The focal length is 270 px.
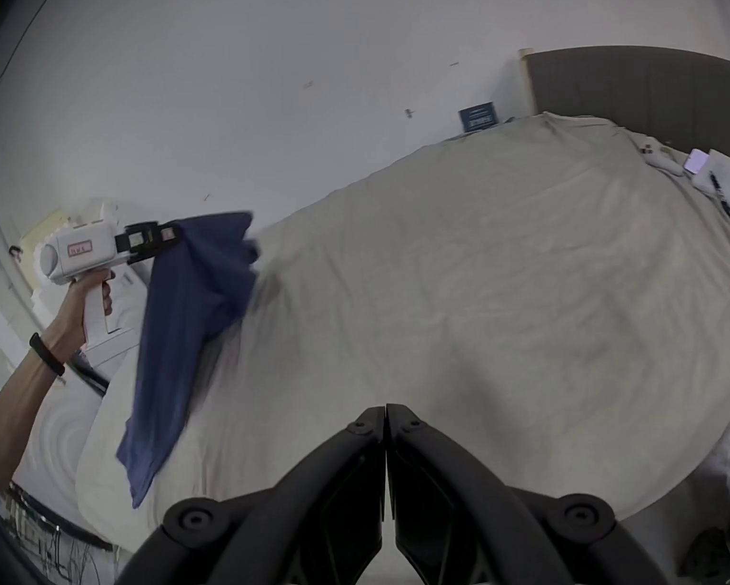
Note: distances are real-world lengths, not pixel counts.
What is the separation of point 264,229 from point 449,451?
1205 mm

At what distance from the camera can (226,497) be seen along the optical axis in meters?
0.262

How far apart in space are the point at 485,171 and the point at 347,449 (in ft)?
2.353

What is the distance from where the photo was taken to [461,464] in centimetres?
6.2

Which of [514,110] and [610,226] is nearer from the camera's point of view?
[610,226]

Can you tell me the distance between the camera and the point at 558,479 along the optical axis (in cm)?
15.3

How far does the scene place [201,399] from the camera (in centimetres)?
42.6

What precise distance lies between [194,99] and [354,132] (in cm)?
74.4

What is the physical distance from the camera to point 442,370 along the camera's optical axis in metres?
0.288

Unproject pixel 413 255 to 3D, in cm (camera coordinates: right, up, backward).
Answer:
(8.5, 6.5, -46.8)

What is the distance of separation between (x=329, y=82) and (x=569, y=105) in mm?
938

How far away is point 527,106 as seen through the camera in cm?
92.9

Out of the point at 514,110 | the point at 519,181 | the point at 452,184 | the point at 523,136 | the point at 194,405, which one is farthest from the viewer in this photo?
the point at 514,110

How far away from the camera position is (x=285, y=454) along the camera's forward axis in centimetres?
28.7

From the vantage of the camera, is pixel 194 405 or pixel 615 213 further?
pixel 194 405

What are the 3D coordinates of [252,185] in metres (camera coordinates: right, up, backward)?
(-0.511, 0.474, -1.097)

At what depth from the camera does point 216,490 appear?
0.274m

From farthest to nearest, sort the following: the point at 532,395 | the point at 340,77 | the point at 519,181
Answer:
the point at 340,77
the point at 519,181
the point at 532,395

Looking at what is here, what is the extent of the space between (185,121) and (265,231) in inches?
25.92

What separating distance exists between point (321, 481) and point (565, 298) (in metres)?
0.338

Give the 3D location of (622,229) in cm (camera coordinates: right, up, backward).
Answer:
(40.3, 10.1, -28.8)

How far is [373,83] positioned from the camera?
2.932ft

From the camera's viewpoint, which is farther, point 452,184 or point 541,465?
point 452,184
